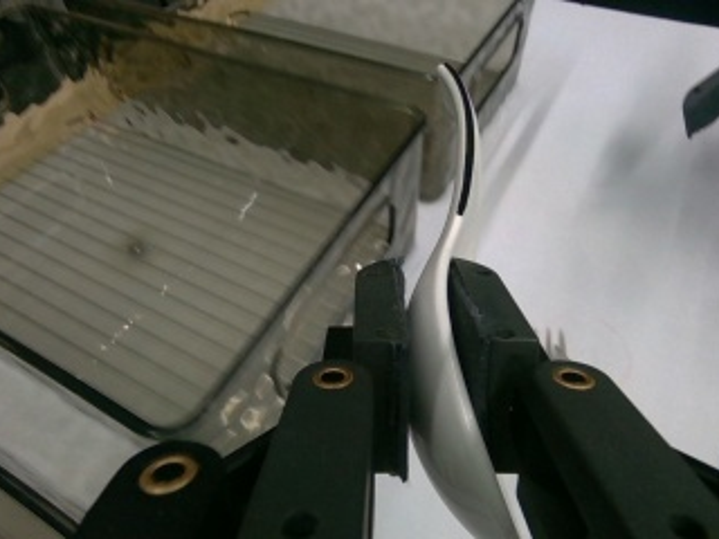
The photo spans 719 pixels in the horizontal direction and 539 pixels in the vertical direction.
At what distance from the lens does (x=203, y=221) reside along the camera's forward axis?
0.890 ft

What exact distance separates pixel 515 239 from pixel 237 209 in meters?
0.153

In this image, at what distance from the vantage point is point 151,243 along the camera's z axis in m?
0.263

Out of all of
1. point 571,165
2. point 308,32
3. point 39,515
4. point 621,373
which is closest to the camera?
point 39,515

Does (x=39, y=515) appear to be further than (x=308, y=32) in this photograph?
No

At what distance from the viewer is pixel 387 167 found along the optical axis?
0.581ft

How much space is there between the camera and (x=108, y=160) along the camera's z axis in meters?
0.308

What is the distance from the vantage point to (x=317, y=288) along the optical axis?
0.159m

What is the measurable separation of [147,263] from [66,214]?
0.067 metres

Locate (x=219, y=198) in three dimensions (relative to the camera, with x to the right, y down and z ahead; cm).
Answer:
(-8.0, -4.0, 28.2)

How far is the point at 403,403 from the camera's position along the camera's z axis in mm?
79

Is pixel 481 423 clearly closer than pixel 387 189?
Yes

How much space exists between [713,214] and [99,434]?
31.8 cm

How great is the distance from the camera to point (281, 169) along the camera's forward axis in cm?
27.4

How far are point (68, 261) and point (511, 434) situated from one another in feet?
0.830

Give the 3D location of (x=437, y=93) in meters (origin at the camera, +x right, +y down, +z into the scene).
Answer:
(0.035, -0.080, 0.219)

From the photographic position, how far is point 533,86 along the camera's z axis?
33.6 centimetres

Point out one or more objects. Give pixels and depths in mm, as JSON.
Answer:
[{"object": "spoon", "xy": [448, 337], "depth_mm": 88}]
